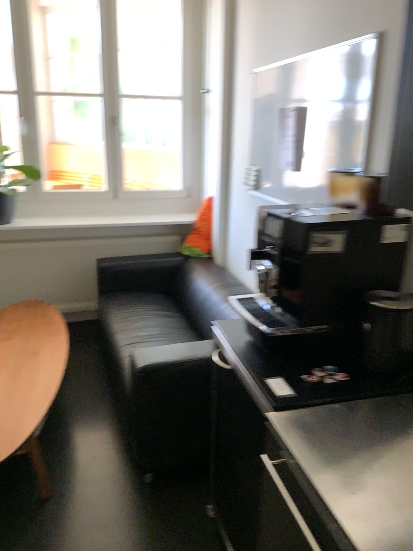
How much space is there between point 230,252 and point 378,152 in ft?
6.70

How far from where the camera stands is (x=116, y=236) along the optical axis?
12.4ft

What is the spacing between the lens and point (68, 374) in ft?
10.1

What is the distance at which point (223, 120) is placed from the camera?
337 cm

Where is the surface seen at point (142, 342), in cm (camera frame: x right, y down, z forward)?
(-35, 40, 254)

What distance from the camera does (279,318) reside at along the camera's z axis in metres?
1.48

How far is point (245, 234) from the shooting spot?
3.13 metres

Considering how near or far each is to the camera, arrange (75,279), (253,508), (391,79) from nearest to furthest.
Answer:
(391,79), (253,508), (75,279)

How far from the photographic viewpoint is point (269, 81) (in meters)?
2.58

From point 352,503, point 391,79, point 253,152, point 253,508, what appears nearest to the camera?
point 352,503

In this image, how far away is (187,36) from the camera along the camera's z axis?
3605 mm

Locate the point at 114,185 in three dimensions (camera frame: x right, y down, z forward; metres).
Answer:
(-0.75, -0.69, 3.75)

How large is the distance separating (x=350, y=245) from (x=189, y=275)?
6.22ft

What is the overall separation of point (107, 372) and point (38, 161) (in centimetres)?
170

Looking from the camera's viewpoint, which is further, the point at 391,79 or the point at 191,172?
the point at 191,172

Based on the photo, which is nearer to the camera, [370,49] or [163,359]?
[370,49]

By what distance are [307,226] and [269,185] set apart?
4.51ft

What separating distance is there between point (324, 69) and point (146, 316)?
1.77 metres

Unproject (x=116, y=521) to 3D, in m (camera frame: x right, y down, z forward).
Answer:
(-0.38, 1.06, 1.94)

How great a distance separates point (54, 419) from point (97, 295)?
1.13 metres

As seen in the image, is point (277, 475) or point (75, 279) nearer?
point (277, 475)

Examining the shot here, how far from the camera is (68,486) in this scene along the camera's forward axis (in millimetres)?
2105

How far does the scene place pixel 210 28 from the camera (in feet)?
11.8
